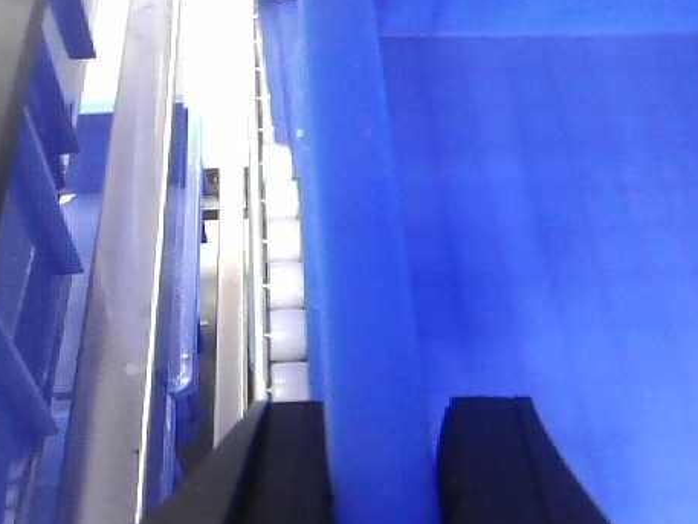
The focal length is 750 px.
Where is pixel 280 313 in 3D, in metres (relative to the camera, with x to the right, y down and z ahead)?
(-0.041, 0.031, 0.455)

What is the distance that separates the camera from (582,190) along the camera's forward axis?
32.0 cm

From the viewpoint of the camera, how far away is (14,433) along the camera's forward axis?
0.343m

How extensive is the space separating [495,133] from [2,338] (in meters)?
0.225

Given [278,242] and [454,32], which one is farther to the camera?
[278,242]

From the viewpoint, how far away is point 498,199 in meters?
0.315

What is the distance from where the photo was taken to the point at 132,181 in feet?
1.478

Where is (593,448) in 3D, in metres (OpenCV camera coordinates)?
(0.089, 0.068, 0.272)

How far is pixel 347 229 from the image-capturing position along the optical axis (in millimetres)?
120

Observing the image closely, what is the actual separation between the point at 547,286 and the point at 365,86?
0.181 meters

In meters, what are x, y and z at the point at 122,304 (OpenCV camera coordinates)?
(-0.119, 0.022, 0.402)

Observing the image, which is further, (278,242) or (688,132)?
(278,242)

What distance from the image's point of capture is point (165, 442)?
1.296ft

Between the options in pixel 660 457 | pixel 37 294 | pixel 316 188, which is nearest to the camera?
pixel 316 188

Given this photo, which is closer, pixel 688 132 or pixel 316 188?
pixel 316 188

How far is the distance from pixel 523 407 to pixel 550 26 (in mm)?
284

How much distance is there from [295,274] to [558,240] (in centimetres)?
19.8

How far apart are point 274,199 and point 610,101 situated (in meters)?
0.237

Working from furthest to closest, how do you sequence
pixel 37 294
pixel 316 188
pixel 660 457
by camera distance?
pixel 37 294 → pixel 660 457 → pixel 316 188

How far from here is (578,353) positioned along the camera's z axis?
11.35 inches

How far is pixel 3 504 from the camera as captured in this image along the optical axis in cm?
33.1

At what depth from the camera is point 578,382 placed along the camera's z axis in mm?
283

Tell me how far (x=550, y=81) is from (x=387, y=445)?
0.276 m
